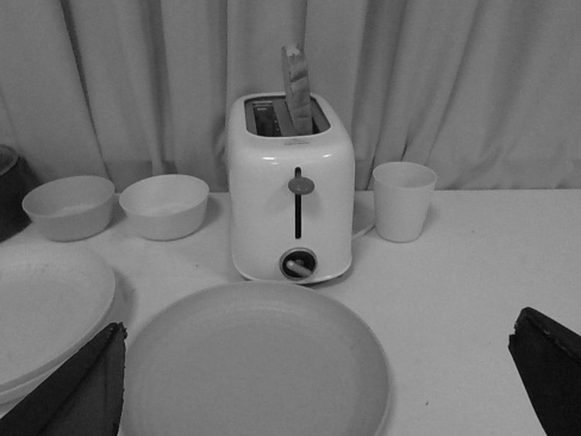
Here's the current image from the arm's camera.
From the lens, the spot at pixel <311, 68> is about 60.6 cm away.
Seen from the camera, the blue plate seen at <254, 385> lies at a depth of 40.4 cm.
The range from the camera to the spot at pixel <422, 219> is 60.6 cm.
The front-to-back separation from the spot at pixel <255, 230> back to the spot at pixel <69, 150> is 17.5 cm.
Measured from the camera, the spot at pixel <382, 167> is 62.4 cm away.
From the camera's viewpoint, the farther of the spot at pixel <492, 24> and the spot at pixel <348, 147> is the spot at pixel <492, 24>.
